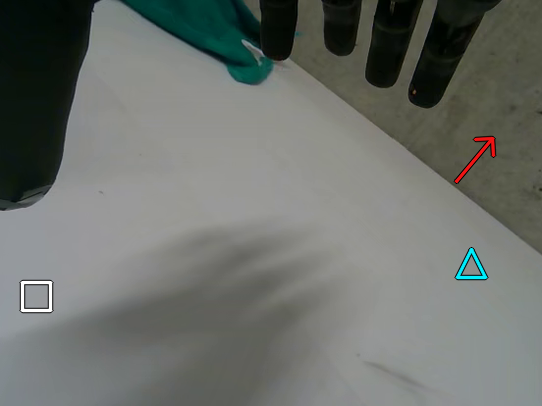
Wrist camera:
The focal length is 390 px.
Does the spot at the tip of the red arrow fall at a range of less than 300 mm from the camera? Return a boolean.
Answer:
false
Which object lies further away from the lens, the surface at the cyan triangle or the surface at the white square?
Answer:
The surface at the cyan triangle.
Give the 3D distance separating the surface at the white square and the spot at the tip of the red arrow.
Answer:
Best guess: 677 mm.
